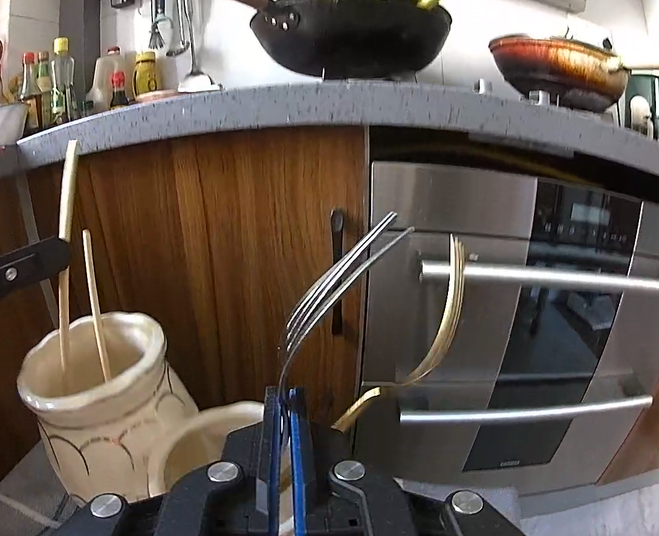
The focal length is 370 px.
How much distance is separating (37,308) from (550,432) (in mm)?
864

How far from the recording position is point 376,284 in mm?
437

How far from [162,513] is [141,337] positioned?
14.1 centimetres

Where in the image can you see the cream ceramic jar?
(92, 385)

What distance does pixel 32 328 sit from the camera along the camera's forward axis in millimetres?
416

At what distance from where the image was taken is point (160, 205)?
409mm

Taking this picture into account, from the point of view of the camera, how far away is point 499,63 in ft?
2.11

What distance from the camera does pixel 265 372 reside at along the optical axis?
49.2cm

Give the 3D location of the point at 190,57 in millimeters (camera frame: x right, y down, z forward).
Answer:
(-343, -568, 823)

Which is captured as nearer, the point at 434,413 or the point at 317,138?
the point at 317,138

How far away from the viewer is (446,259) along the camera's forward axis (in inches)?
16.61

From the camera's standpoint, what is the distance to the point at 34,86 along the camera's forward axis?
551 millimetres

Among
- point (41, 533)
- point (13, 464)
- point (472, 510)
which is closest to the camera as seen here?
point (472, 510)

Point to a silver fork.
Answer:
[335,288]

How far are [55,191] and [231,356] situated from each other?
343 mm

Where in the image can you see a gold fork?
[448,326]

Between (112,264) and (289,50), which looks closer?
(112,264)

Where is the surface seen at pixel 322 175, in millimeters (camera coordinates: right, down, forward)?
(-6, -99, 394)

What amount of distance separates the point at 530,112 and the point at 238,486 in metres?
0.41

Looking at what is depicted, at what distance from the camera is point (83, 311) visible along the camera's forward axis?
0.47m
